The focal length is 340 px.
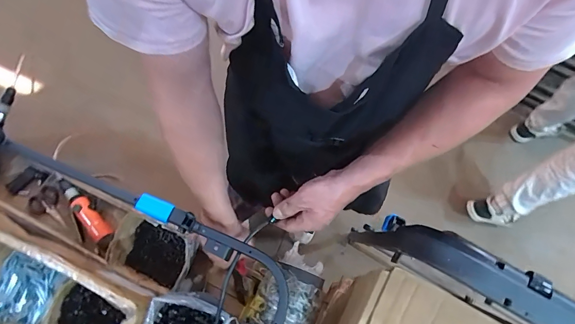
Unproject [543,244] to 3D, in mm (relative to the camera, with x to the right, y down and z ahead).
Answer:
(1073, 346, 1415)

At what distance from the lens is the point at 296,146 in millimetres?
624

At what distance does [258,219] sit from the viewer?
1274mm

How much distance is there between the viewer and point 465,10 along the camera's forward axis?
0.290 metres

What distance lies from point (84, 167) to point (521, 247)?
6.066 feet

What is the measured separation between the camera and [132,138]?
5.406 ft

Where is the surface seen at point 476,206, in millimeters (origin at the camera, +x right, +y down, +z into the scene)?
(768, 179, 1370)

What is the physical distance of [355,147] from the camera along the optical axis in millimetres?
593

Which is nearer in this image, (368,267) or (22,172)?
(22,172)

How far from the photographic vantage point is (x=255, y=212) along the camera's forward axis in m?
1.264

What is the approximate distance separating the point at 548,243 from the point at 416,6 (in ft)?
5.130

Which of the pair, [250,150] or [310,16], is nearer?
[310,16]

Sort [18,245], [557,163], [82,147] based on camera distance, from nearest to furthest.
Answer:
1. [18,245]
2. [557,163]
3. [82,147]

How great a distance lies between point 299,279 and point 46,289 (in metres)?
0.514

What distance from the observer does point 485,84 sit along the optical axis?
425 mm

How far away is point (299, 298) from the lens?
519 mm

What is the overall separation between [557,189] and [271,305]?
3.736ft

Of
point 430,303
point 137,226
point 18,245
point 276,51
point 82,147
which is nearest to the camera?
point 276,51

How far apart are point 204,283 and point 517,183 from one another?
1.162 metres

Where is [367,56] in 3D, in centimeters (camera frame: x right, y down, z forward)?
(8.4, -11.1, 35.7)

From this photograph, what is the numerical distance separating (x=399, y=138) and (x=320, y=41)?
0.209 m

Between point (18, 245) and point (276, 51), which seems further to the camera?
point (18, 245)

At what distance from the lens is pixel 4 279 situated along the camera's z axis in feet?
2.177
